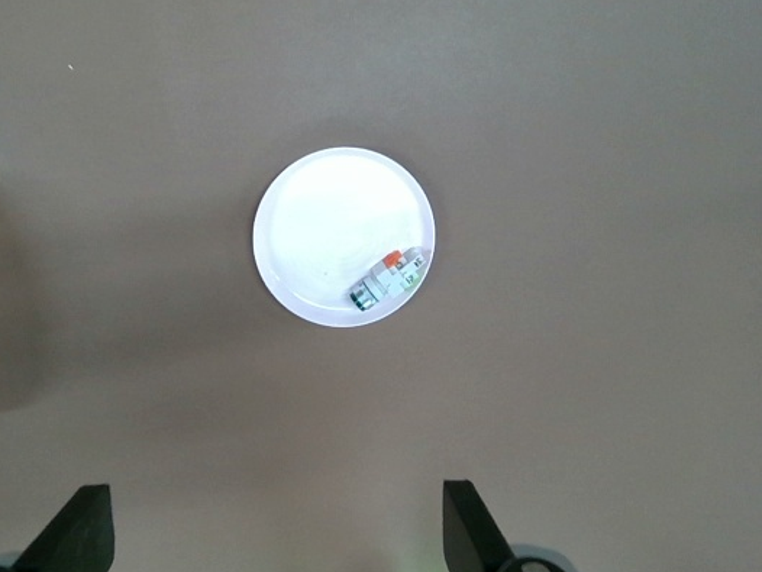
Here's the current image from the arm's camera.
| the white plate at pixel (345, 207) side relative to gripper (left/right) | Right |
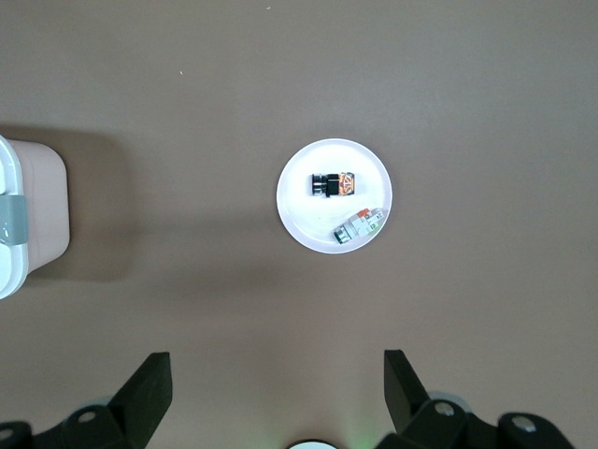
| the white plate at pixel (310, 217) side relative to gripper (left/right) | Right |
